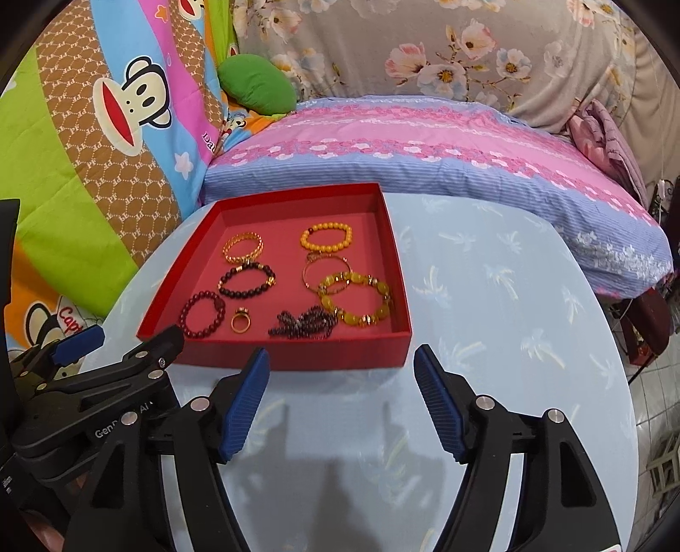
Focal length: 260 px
more distant of the surface at (x=326, y=120) / the surface at (x=463, y=336) ... The surface at (x=326, y=120)
the surface at (x=142, y=303) distance to camera ... 28.3 cm
closer to viewer the surface at (x=237, y=330) vs the surface at (x=373, y=173) ... The surface at (x=237, y=330)
nearest pick (the surface at (x=157, y=338), the surface at (x=541, y=249)) ... The surface at (x=157, y=338)
the surface at (x=373, y=173) to the surface at (x=326, y=120) dist ... 41.0 cm
